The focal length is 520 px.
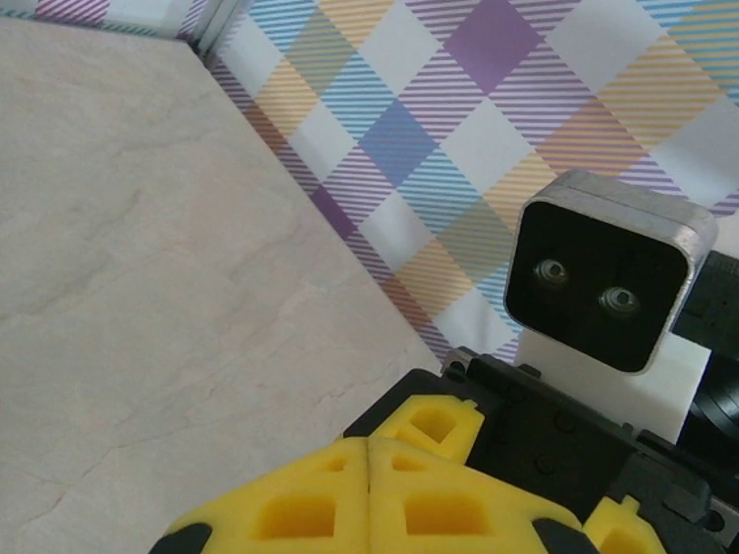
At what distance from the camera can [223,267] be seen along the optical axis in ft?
1.74

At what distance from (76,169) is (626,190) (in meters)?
0.50

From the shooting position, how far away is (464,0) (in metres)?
0.62

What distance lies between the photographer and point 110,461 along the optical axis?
0.35m

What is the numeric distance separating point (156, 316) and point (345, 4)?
1.636 ft

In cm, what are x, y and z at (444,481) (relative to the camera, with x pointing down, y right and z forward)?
(2.9, 1.1, 7.3)

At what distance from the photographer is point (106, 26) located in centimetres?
66.4

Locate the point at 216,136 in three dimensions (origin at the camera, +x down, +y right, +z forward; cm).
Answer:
(-18.0, -19.6, 65.6)

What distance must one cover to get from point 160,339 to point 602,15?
1.846 ft

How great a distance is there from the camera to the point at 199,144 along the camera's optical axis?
0.62 m

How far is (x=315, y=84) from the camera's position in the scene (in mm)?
746

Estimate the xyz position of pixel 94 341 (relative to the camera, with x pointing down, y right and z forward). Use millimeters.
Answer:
(50, -213, 394)

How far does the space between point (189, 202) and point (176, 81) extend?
222mm

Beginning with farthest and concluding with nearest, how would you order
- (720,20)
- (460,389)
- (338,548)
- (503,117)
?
(503,117), (720,20), (460,389), (338,548)

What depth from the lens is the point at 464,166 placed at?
2.213ft

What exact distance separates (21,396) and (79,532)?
9.8 cm

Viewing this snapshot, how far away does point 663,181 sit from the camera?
0.57 meters

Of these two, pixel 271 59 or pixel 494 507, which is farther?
pixel 271 59

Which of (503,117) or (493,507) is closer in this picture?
(493,507)

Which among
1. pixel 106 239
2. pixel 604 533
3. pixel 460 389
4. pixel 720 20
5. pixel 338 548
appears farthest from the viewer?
pixel 720 20

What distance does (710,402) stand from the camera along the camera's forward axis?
0.599 feet

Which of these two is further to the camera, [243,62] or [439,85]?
[243,62]

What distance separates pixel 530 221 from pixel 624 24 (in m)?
0.54
